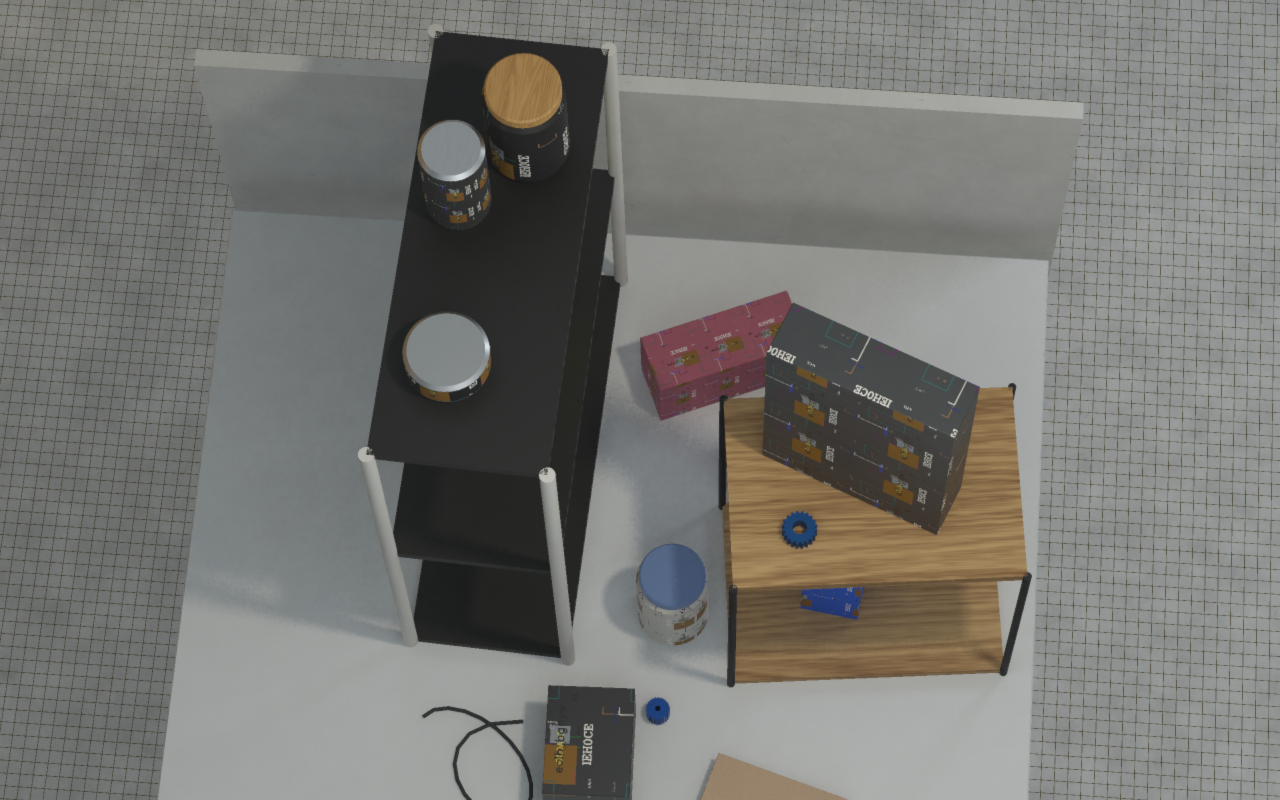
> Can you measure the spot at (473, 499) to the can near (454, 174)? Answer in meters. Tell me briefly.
About 0.45 meters.
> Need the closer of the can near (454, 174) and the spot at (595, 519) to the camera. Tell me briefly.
Going with the can near (454, 174).
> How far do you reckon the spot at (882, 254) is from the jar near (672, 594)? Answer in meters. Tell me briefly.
Around 0.54 meters, point to point.
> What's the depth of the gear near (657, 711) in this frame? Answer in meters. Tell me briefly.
Maybe 4.05 meters.
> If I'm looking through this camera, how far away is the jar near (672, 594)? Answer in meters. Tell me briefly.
3.98 meters, roughly.
